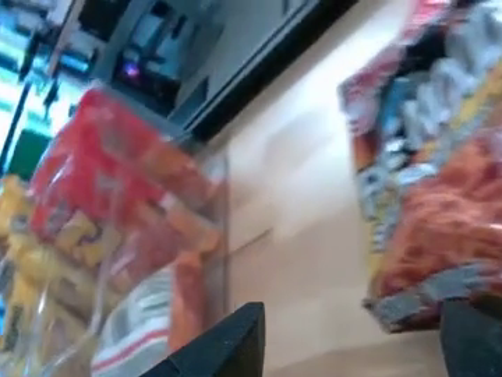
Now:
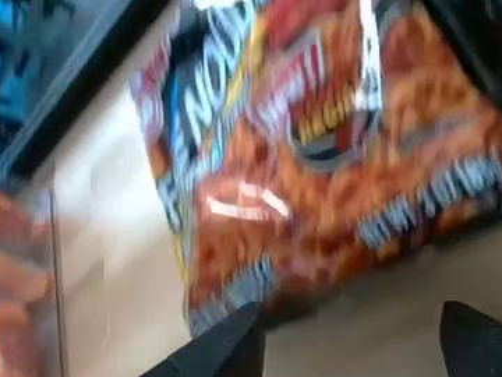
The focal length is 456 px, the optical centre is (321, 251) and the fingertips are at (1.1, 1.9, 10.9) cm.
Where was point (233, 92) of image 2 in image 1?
[468, 111]
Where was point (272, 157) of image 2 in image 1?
out of view
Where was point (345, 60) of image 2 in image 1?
out of view
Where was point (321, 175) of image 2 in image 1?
out of view
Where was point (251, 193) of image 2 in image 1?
[475, 206]
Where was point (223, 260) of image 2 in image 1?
[430, 259]
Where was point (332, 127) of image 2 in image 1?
out of view
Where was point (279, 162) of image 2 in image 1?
out of view
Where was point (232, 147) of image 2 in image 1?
[458, 160]
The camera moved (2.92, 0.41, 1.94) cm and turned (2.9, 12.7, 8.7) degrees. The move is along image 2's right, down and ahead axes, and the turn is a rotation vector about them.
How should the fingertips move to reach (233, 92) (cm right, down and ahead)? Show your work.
In image 1: (468, 111)
Lens distortion: small
With the camera's turn undone = (468, 111) rotated by (-2.9, -12.7, -8.7) degrees = (342, 129)
Shift in x = 342 - 233 = 109 px
Pixels from centre = 342 - 321 = 21 px
Depth = (focal length * move right - pixels from centre * move ahead) / shift = (456 * 2.92 - 21 * 1.94) / 109 = (1331.52 - 40.74) / 109 = 1290.78 / 109 = 11.8 cm
Right of the camera = (x - centre x) * depth / focal length = (233 - 321) * 11.8 / 456 = -2.3 cm
Down from the camera = (y - centre y) * depth / focal length = (92 - 251) * 11.8 / 456 = -4.1 cm
Offset = (right, down, depth) - fingertips = (-2.3, -4.1, 11.8) - (1.1, 1.9, 10.9) = (-3.4, -6.0, 0.9) cm
Between the fingers? no
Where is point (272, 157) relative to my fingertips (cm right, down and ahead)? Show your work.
In image 1: out of view, so can't triangulate
Depth by eye: about 10.6 cm
Right of the camera = (x - centre x) * depth / focal length = (272 - 321) * 10.6 / 456 = -1.1 cm
Down from the camera = (y - centre y) * depth / focal length = (157 - 251) * 10.6 / 456 = -2.2 cm
Offset = (right, down, depth) - fingertips = (-1.1, -2.2, 10.6) - (1.1, 1.9, 10.9) = (-2.2, -4.1, -0.3) cm
Between the fingers? no
